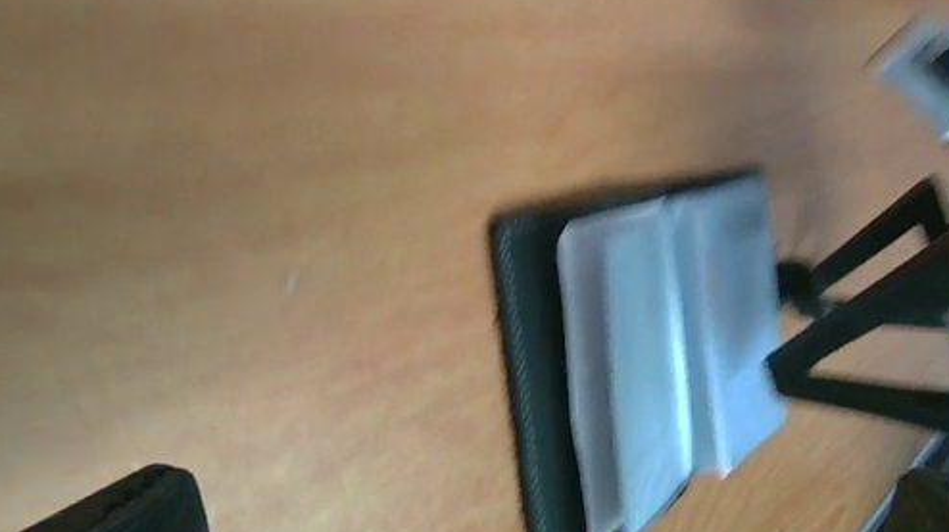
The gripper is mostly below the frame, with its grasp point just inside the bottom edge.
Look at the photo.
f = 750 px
- jaw tip to the card holder located at (652,358) distance: 141 millimetres
